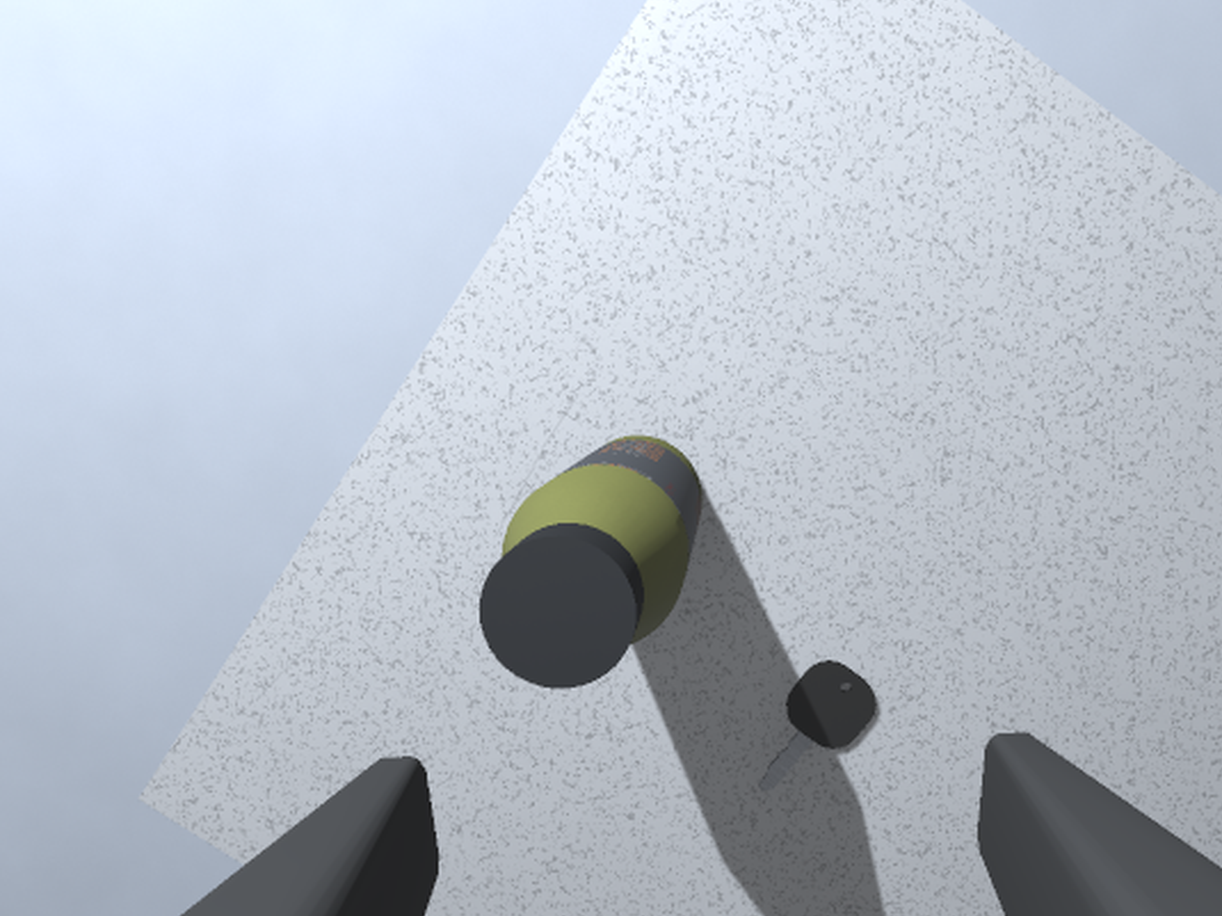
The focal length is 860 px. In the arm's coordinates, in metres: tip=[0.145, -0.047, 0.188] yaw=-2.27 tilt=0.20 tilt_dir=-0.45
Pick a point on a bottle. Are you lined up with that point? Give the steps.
Bottle: pixel (581, 567)
Where the gripper would land: (730, 510)
Gap right in the picture ~ -0.026 m
Gap up in the picture ~ 0.014 m, after correcting for the viewing angle (in raw pixels, the point is below the landing spot)
Picture right, in the arm's axes = (cos(yaw), sin(yaw)) = (cos(-2.27), sin(-2.27)) = (-0.644, -0.765)
Picture up, in the arm's axes = (-sin(yaw), cos(yaw)) = (0.765, -0.644)
Move = gap right * picture right + gap up * picture up = -0.026 * (-0.644, -0.765) + 0.014 * (0.765, -0.644) = (0.027, 0.011) m
New position = tip + move = (0.145, -0.047) + (0.027, 0.011) = (0.172, -0.036) m
Length of the move = sqrt(0.027**2 + 0.011**2) = 0.029 m
Lined up (within 0.02 m)? 0.029 >= 0.02, so no
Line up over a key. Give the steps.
Key: pixel (823, 713)
Where the gripper would land: (730, 510)
Gap right in the picture ~ 0.031 m
Gap up in the picture ~ -0.072 m
Picture right, in the arm's axes = (cos(yaw), sin(yaw)) = (cos(-2.27), sin(-2.27)) = (-0.644, -0.765)
Picture up, in the arm's axes = (-sin(yaw), cos(yaw)) = (0.765, -0.644)
Move = gap right * picture right + gap up * picture up = 0.031 * (-0.644, -0.765) + (-0.072) * (0.765, -0.644) = (-0.075, 0.023) m
New position = tip + move = (0.145, -0.047) + (-0.075, 0.023) = (0.070, -0.024) m
Length of the move = sqrt((-0.075)**2 + 0.023**2) = 0.078 m
Lined up already (within 0.02 m)? 0.078 >= 0.02, so no
